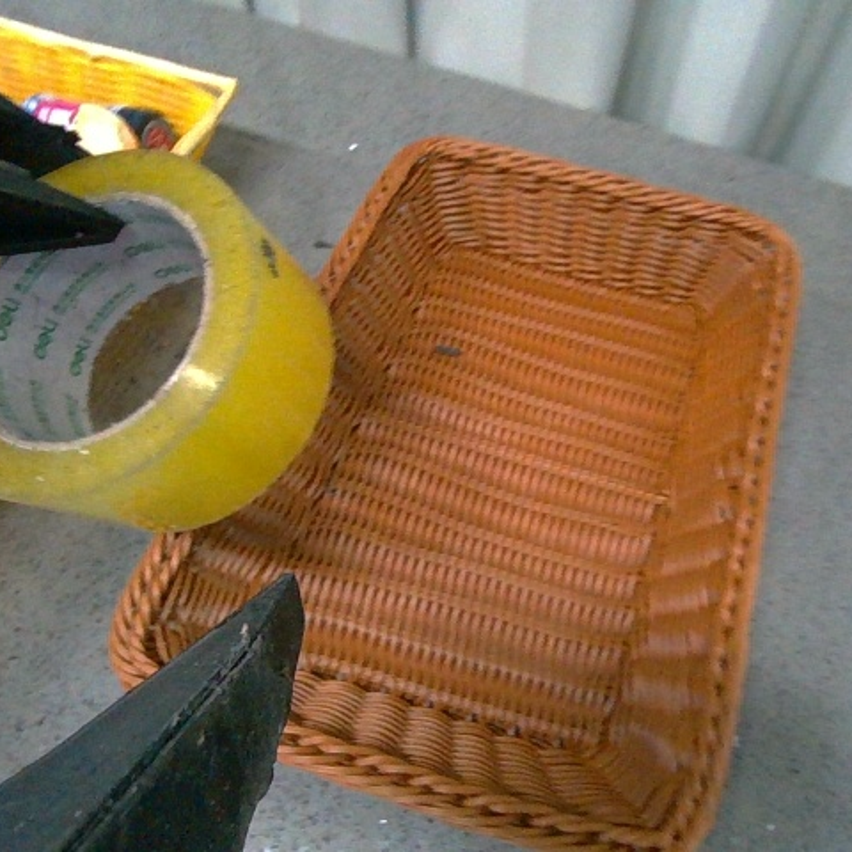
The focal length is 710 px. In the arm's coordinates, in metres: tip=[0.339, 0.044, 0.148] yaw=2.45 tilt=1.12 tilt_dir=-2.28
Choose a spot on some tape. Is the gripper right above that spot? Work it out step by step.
Tape: at (109, 380)
Spot straight below the gripper: (510, 787)
Gap right in the picture: about -0.156 m
Gap up in the picture: about 0.123 m
Picture right, in the arm's axes = (cos(yaw), sin(yaw)) = (cos(2.45), sin(2.45)) = (-0.770, 0.638)
Picture up, in the arm's axes = (-sin(yaw), cos(yaw)) = (-0.638, -0.770)
Move = gap right * picture right + gap up * picture up = -0.156 * (-0.770, 0.638) + 0.123 * (-0.638, -0.770) = (0.042, -0.194) m
New position = tip + move = (0.339, 0.044) + (0.042, -0.194) = (0.381, -0.150) m
Length of the move = sqrt(0.042^2 + (-0.194)^2) = 0.198 m
Lined up (within 0.02 m)? 0.198 >= 0.02, so no
